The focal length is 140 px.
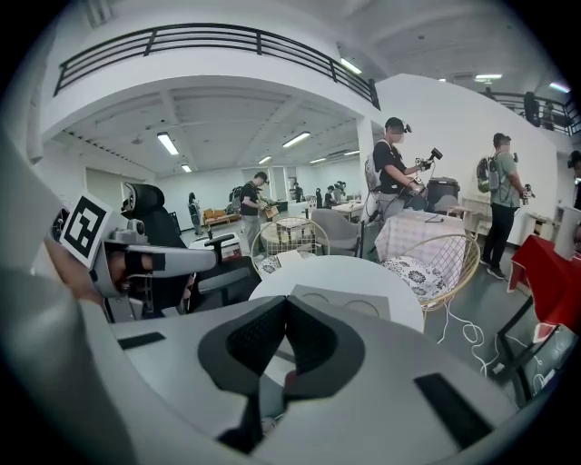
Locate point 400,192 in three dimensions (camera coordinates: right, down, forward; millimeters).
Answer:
(1069, -353, 1068)

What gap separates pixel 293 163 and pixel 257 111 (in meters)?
2.997

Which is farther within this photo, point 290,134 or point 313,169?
point 313,169

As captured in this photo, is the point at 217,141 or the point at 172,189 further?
the point at 172,189

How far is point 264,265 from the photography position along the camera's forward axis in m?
0.868

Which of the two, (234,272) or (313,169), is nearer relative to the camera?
(234,272)

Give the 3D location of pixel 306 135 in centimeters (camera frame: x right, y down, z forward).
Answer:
(45.0, -233.1, 302.3)

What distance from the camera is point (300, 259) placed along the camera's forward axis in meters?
0.841

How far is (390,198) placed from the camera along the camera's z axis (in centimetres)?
115.7

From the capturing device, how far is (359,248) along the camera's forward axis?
1.284m

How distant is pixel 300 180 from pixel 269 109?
10.683 ft

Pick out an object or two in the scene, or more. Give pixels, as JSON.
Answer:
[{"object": "box", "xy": [344, 304]}]

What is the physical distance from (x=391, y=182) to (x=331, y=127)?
3224 mm

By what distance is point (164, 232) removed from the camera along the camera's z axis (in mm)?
652

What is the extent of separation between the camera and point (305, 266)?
0.538m

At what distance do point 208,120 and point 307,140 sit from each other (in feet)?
10.235

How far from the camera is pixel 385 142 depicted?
3.430 ft

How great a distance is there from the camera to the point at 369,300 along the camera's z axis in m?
0.268
